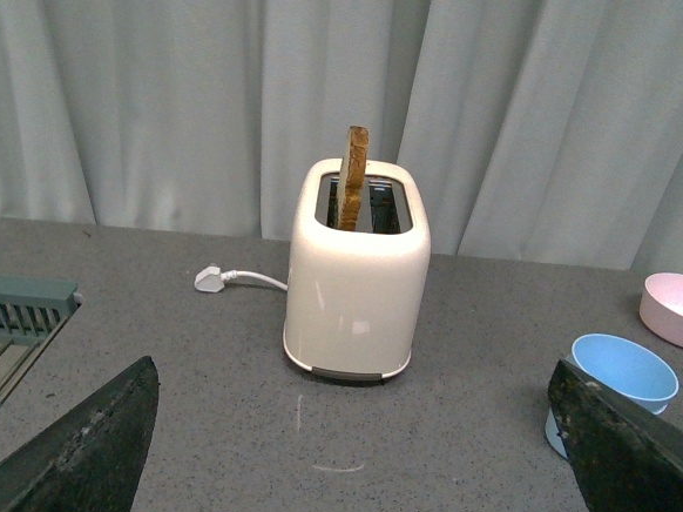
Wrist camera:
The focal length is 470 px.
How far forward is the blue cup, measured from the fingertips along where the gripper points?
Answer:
approx. 248 millimeters
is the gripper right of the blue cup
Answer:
nope
